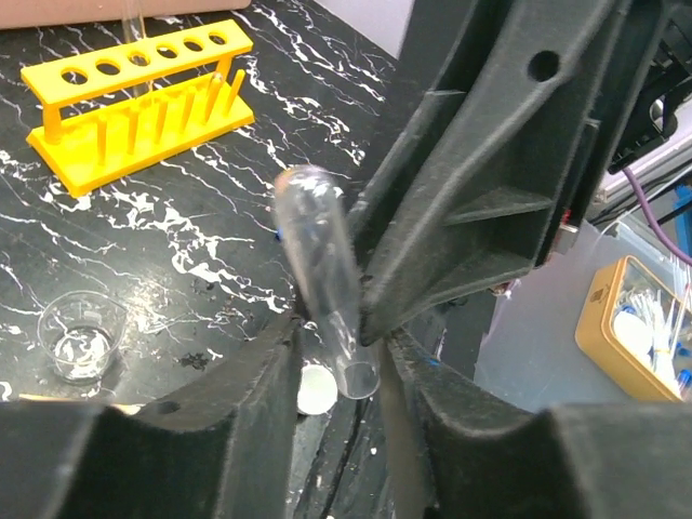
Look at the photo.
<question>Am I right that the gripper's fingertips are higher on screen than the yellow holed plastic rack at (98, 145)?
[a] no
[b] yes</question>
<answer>a</answer>
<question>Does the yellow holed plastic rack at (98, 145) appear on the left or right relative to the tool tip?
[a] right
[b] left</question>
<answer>b</answer>
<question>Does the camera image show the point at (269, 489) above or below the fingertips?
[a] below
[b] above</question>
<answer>a</answer>
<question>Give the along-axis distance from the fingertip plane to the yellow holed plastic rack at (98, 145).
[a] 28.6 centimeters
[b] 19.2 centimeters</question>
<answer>a</answer>
